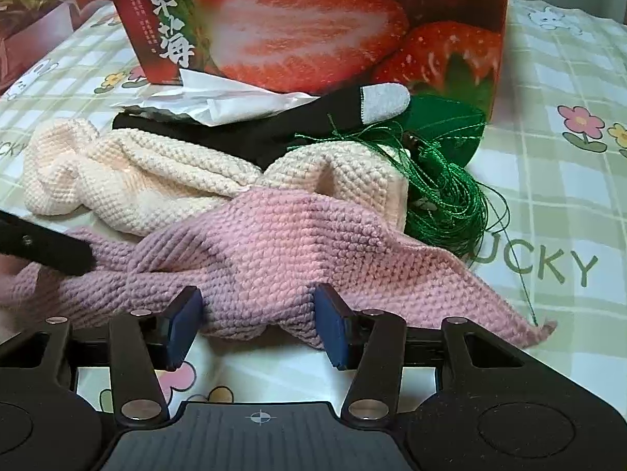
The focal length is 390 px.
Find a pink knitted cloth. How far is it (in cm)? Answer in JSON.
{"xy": [255, 253], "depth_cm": 14.0}
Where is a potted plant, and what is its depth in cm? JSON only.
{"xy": [25, 8], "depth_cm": 54.2}
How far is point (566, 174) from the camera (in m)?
0.183
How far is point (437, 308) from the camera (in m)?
0.121
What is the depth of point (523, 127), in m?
0.217
